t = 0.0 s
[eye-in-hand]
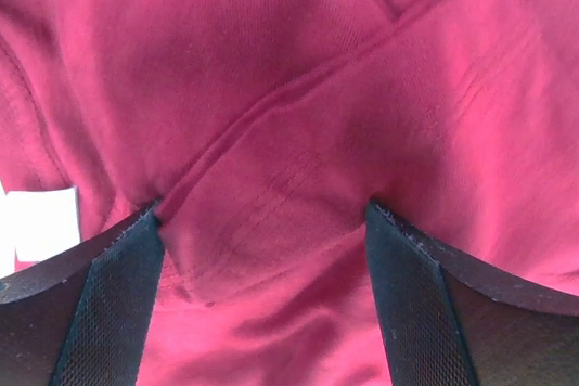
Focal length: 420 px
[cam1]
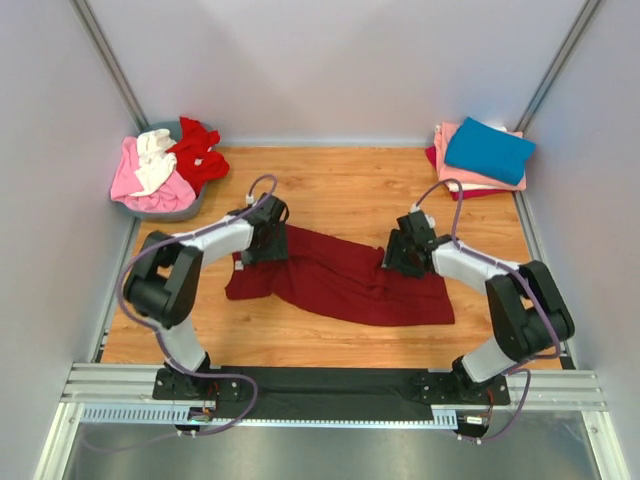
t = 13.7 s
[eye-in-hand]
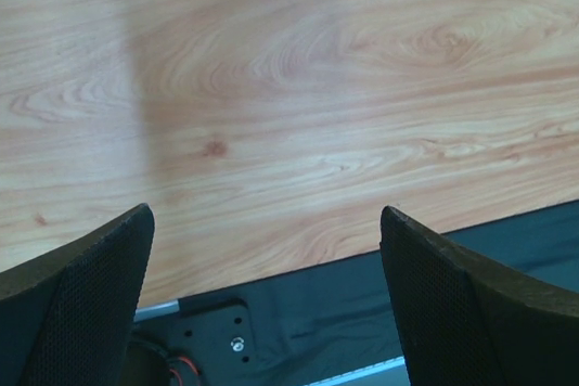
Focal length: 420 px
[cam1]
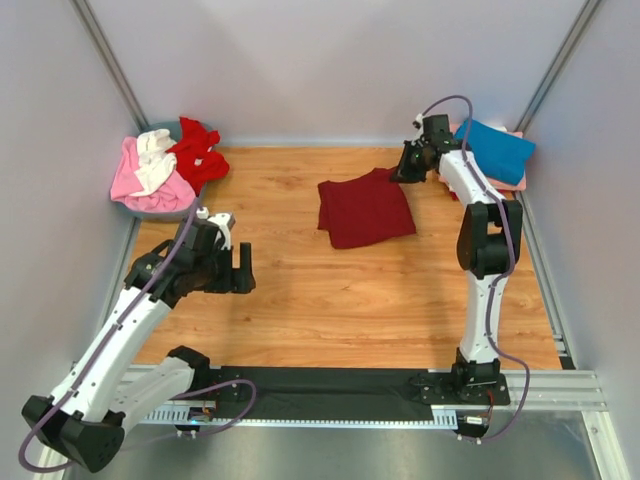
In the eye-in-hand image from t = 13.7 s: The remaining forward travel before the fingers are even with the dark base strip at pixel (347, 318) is 5.3cm.
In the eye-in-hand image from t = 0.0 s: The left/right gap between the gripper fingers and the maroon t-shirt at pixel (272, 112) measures 0.2cm right.
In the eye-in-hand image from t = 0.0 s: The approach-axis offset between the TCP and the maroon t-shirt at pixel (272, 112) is 1.9cm.
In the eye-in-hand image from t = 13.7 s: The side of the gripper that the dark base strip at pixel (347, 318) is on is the right.
